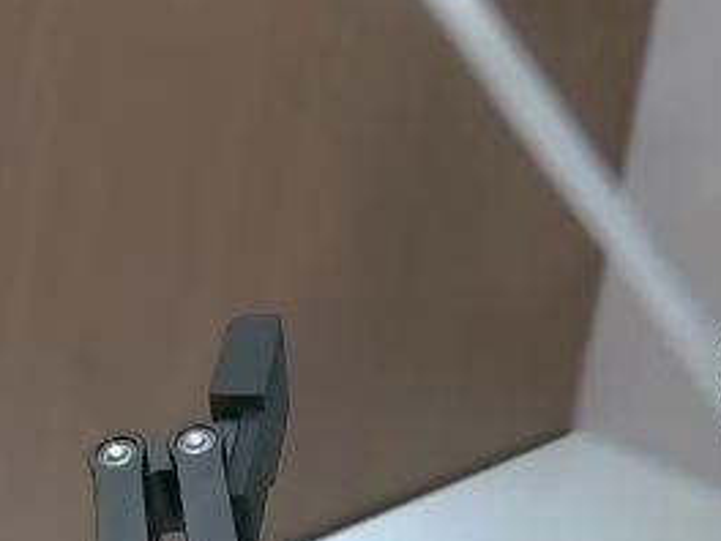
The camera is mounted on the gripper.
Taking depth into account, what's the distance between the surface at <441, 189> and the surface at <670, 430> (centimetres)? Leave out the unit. 35.1
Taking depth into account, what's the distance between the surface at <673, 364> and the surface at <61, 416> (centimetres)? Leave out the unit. 54.5
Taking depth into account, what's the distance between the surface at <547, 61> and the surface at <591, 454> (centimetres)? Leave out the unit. 35.3
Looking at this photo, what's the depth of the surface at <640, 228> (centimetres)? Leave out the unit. 88.9
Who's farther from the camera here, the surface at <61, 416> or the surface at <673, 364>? surface at <673, 364>
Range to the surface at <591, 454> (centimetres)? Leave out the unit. 91.5
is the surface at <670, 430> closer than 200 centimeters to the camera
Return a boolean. true
